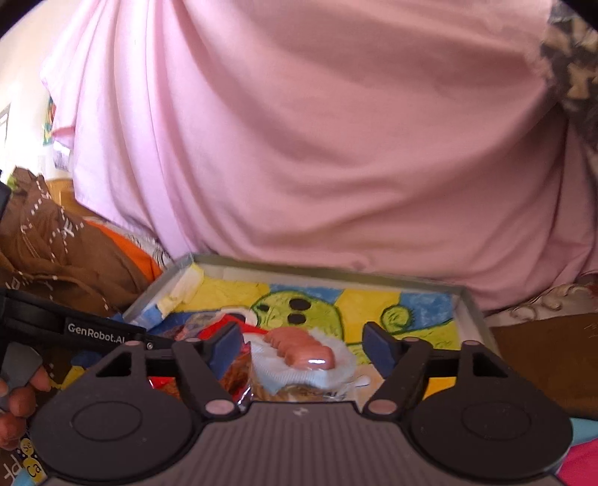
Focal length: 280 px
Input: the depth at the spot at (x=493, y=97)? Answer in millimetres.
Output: Roughly 243 millimetres from the viewpoint.
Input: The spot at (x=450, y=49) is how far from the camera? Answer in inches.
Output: Somewhere near 9.2 inches.
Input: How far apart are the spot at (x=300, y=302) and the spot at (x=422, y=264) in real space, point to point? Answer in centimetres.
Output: Roughly 14.6 centimetres.
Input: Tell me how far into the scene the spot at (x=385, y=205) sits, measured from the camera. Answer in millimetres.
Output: It's about 284 millimetres away.
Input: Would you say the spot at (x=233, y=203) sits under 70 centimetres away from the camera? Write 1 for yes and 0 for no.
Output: 1
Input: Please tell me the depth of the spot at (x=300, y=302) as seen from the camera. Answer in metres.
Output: The depth is 0.311 metres.
